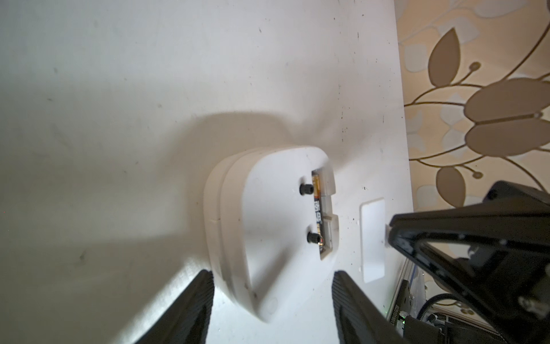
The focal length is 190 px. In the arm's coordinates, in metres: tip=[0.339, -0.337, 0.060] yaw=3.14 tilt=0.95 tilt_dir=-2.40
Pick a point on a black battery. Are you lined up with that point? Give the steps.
Black battery: at (318, 208)
Going straight down, the gripper lands at: (264, 275)
Error right in the picture ~ 0.057 m
Error up in the picture ~ 0.029 m
Picture right, in the arm's axes = (cos(yaw), sin(yaw)) = (cos(3.14), sin(3.14)) = (-1.000, 0.002)
Picture up, in the arm's axes = (-sin(yaw), cos(yaw)) = (-0.002, -1.000)
Move = error right * picture right + error up * picture up = 0.057 * (-1.000, 0.002) + 0.029 * (-0.002, -1.000) = (-0.057, -0.029) m
New position = tip + move = (0.339, -0.337) + (-0.057, -0.029) = (0.282, -0.366) m
Length of the move = sqrt((-0.057)**2 + (-0.029)**2) = 0.064 m
Lined up (within 0.02 m)? 0.064 >= 0.02, so no
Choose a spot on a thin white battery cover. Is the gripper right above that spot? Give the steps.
Thin white battery cover: at (371, 238)
Going straight down, the gripper lands at: (264, 275)
Error right in the picture ~ 0.252 m
Error up in the picture ~ -0.026 m (measured in the arm's xy plane; from this camera angle, the point appears above the landing spot)
Picture right, in the arm's axes = (cos(yaw), sin(yaw)) = (cos(3.14), sin(3.14)) = (-1.000, 0.002)
Picture up, in the arm's axes = (-sin(yaw), cos(yaw)) = (-0.002, -1.000)
Move = error right * picture right + error up * picture up = 0.252 * (-1.000, 0.002) + (-0.026) * (-0.002, -1.000) = (-0.252, 0.027) m
New position = tip + move = (0.339, -0.337) + (-0.252, 0.027) = (0.087, -0.310) m
Length of the move = sqrt((-0.252)**2 + 0.027**2) = 0.253 m
Lined up (within 0.02 m)? 0.253 >= 0.02, so no
